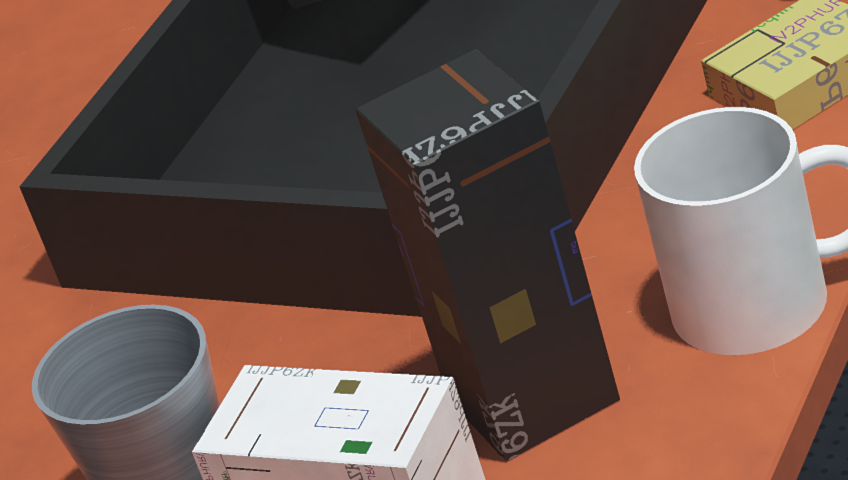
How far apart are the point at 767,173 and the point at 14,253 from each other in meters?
0.484

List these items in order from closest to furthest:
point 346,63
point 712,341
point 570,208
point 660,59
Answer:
point 712,341 < point 570,208 < point 660,59 < point 346,63

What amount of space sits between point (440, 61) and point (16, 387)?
346mm

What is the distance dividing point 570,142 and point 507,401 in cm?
20.3

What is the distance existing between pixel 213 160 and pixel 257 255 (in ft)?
0.544

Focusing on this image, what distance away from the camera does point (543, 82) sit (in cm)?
158.9

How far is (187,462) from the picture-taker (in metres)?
1.303

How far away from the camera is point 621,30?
59.31 inches

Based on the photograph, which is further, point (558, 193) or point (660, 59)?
point (660, 59)

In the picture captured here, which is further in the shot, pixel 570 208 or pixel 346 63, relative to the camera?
pixel 346 63

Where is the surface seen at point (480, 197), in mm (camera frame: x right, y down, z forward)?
(27, -20, 1242)

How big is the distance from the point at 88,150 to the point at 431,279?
331 mm

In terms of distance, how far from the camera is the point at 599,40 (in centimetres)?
148.0

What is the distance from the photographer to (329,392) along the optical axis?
1282 millimetres

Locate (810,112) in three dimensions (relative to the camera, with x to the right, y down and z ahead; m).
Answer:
(0.219, -0.072, 1.492)

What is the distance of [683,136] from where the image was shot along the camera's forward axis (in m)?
1.356

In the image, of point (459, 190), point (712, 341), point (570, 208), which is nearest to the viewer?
point (459, 190)

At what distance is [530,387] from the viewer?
130.9cm

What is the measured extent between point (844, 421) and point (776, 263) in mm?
1076

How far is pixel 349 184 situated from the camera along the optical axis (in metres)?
1.553

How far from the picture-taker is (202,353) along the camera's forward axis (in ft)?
4.243

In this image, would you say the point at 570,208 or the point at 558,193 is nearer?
the point at 558,193

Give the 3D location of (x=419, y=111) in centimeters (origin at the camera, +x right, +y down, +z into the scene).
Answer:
(-0.2, -6.1, 125.0)
